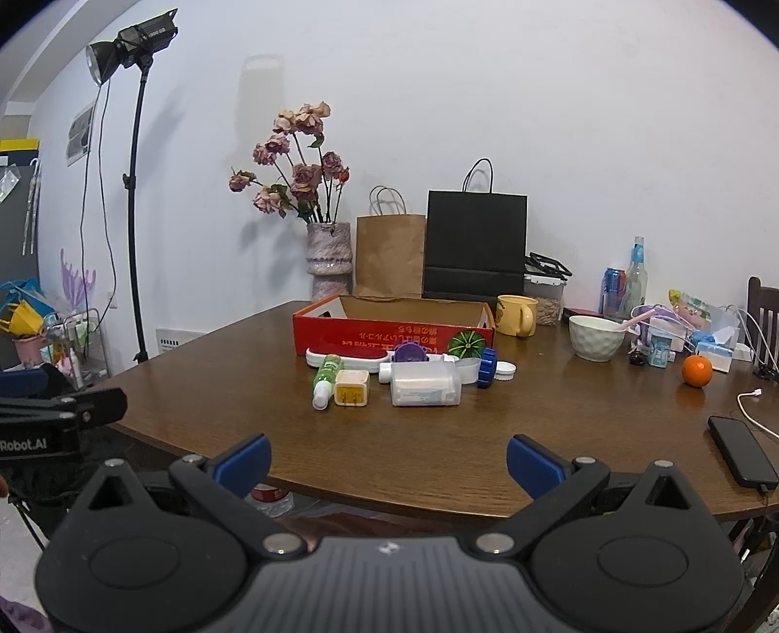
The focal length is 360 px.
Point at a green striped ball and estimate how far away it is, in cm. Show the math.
Location: (466, 344)
Edge pixels: (448, 344), (485, 344)
Apparent span = 485 - 448 = 37 px
True span ≈ 5.8 cm
Distance = focal length · true span / apparent span = 360 · 5.8 / 37 = 56.4 cm
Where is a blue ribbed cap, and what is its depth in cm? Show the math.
Location: (488, 366)
Edge pixels: (484, 388), (491, 349)
Apparent span = √((491 - 484)² + (388 - 349)²) = 40 px
True span ≈ 5.6 cm
Distance = focal length · true span / apparent span = 360 · 5.6 / 40 = 50.4 cm
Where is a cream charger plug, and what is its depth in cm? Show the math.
Location: (352, 388)
Edge pixels: (350, 406), (351, 370)
Apparent span = √((351 - 350)² + (406 - 370)²) = 36 px
True span ≈ 4.6 cm
Distance = focal length · true span / apparent span = 360 · 4.6 / 36 = 46.0 cm
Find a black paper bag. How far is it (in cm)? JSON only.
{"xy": [475, 244], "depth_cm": 86.3}
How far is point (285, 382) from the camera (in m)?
0.507
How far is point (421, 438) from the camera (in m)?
0.380
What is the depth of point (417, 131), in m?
0.907
